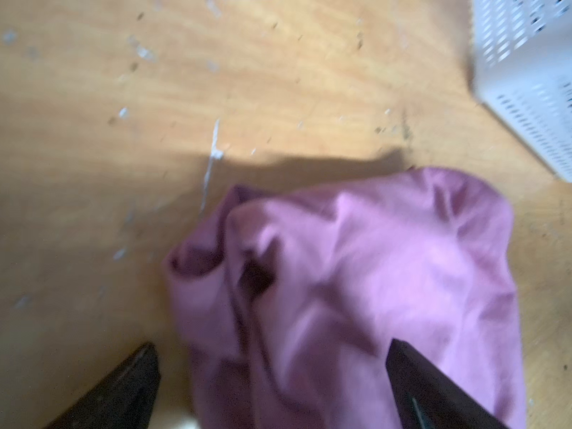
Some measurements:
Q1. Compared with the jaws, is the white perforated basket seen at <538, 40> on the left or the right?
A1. right

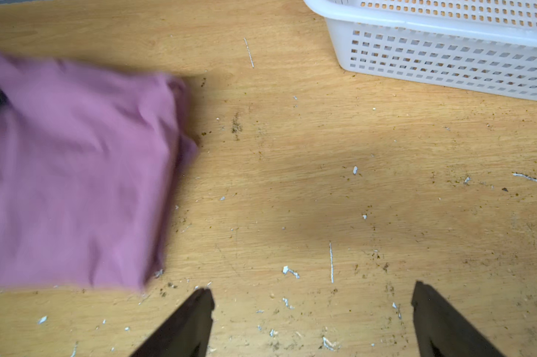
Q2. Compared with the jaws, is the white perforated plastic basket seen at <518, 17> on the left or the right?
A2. right

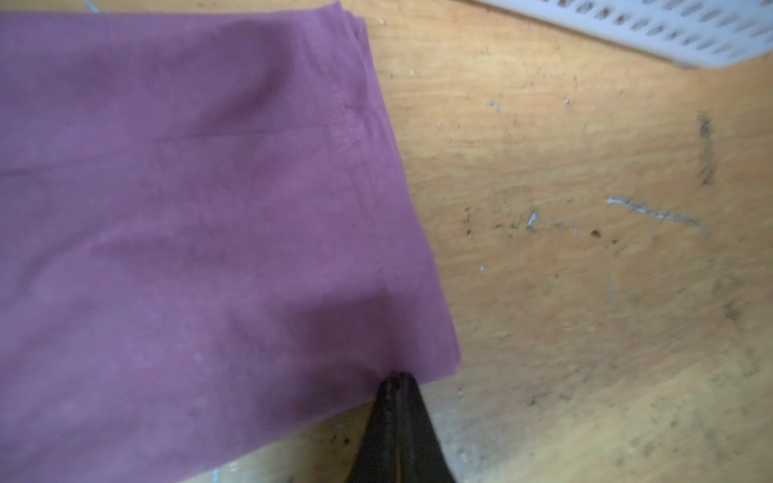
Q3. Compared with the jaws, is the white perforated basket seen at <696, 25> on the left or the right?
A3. right

